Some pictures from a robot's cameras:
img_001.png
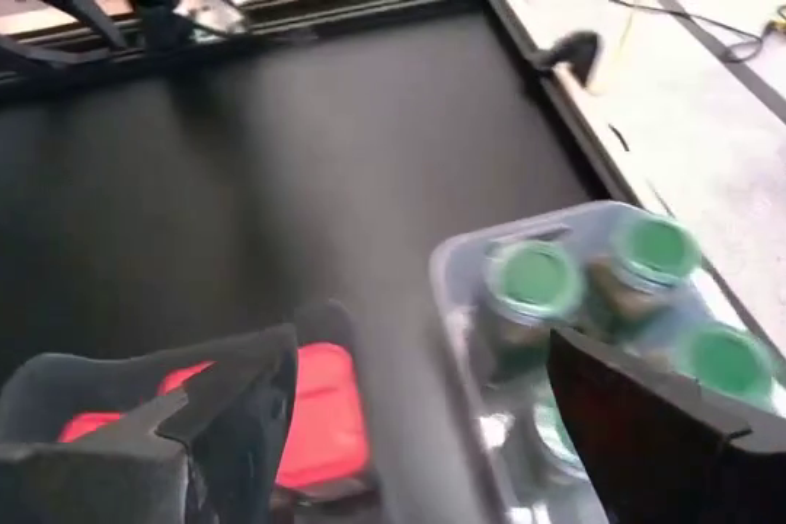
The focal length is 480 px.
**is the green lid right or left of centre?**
Right

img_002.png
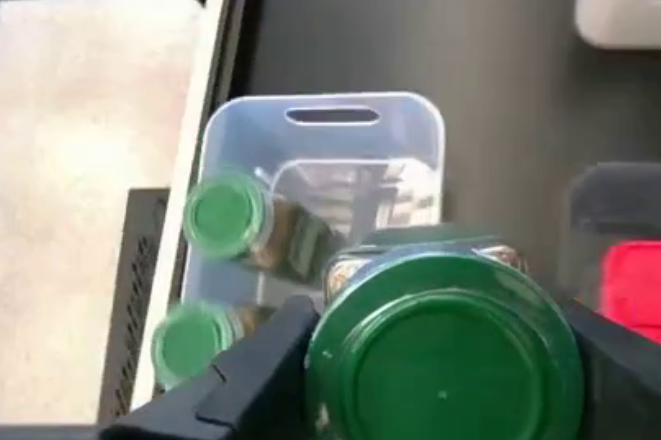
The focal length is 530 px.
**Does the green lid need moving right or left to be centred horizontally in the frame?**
Right

